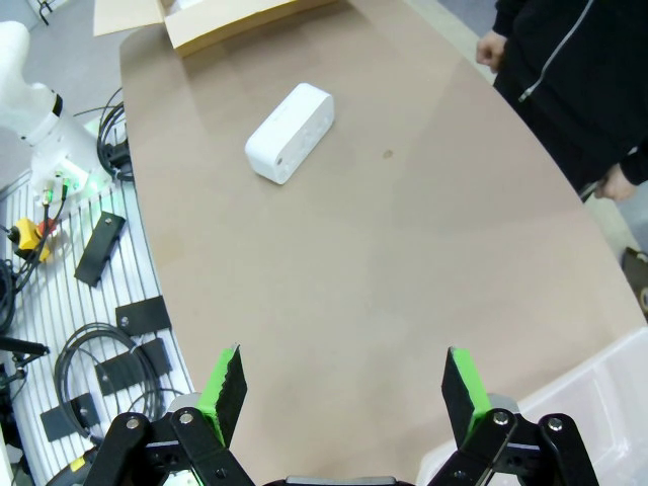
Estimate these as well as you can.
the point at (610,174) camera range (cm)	56.3
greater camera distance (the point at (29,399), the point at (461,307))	point at (29,399)
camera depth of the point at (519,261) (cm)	43.2
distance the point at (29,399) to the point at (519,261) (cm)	91.7
